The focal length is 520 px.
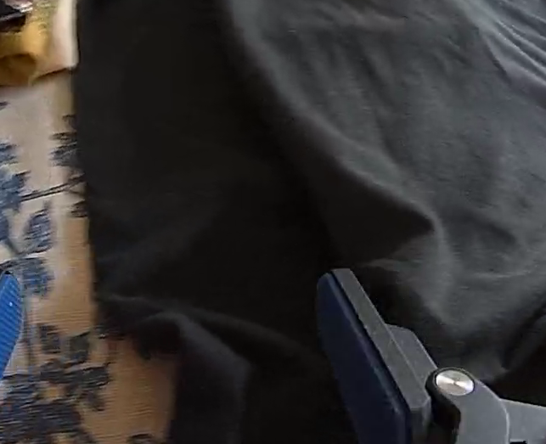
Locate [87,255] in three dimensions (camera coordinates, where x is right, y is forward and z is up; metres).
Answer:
(-0.053, 0.145, -0.011)

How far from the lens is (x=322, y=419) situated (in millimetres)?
126

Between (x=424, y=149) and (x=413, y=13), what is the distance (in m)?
0.098

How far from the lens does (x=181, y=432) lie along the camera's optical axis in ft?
0.380

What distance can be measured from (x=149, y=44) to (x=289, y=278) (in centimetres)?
11.2

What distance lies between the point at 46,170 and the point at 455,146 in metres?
0.152

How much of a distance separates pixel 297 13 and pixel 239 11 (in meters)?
0.030

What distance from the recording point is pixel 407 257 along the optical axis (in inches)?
5.82

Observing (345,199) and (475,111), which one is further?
(475,111)

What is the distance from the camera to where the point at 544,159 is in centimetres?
22.0

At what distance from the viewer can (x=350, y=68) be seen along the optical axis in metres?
0.206

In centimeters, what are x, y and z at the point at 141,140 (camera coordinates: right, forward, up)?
(-4.4, 17.0, 2.7)

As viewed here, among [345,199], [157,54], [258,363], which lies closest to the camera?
[258,363]

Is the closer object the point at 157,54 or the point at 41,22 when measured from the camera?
the point at 41,22

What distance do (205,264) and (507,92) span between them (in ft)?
0.598

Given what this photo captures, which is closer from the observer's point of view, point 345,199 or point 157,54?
point 345,199

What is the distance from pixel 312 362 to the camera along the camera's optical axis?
134 millimetres

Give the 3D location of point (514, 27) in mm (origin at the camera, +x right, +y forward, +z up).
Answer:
(163, 302, 118)

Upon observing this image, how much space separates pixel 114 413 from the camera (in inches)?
4.80

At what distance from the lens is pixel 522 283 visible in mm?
158

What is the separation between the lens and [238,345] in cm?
13.2

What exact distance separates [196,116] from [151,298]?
7.2 centimetres

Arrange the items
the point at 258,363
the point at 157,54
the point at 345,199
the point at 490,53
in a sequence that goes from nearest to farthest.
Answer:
the point at 258,363 < the point at 345,199 < the point at 157,54 < the point at 490,53
